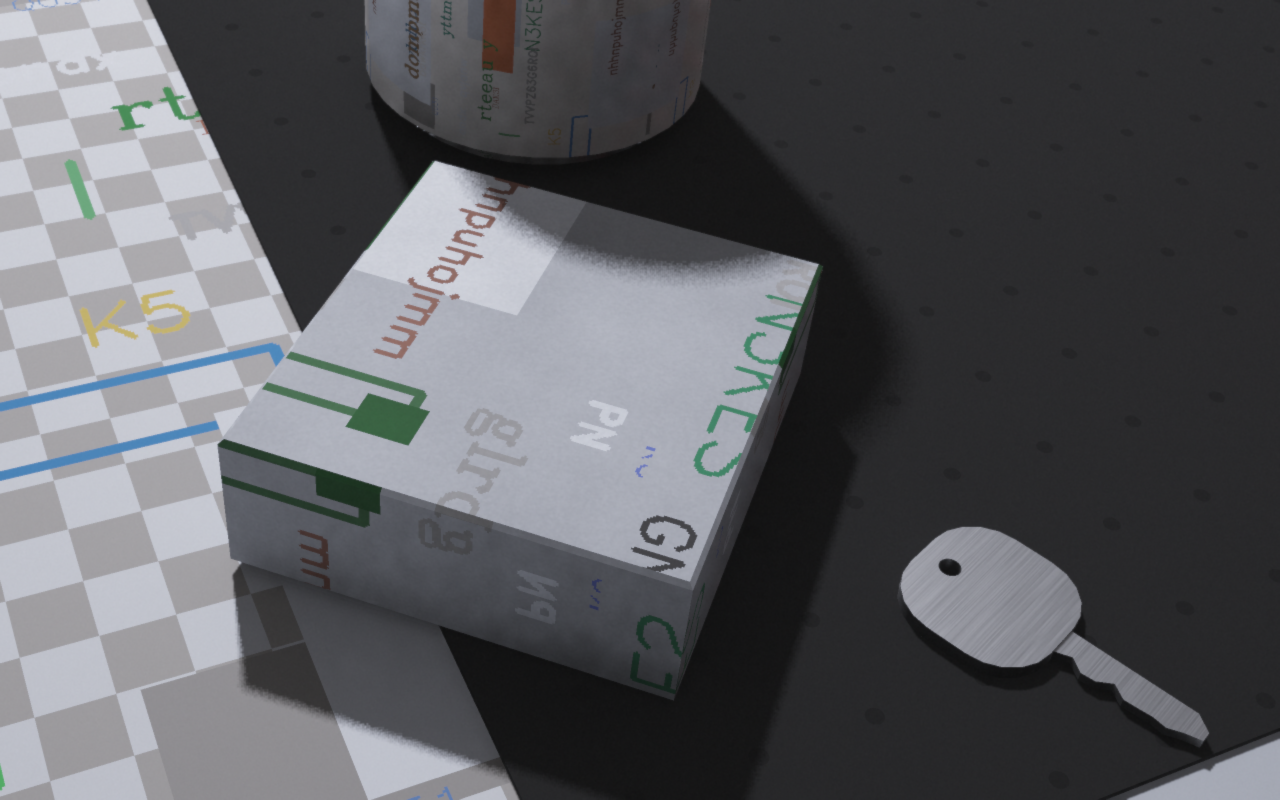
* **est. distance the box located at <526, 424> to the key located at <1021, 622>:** 9 centimetres
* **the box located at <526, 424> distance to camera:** 26 centimetres
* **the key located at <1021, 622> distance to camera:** 27 centimetres
